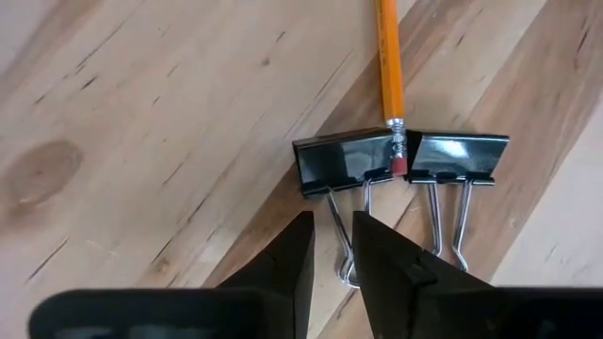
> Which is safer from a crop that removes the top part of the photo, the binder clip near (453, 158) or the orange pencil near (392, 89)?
the binder clip
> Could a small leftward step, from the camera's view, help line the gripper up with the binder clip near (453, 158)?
no
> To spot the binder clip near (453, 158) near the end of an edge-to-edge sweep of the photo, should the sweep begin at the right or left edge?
left
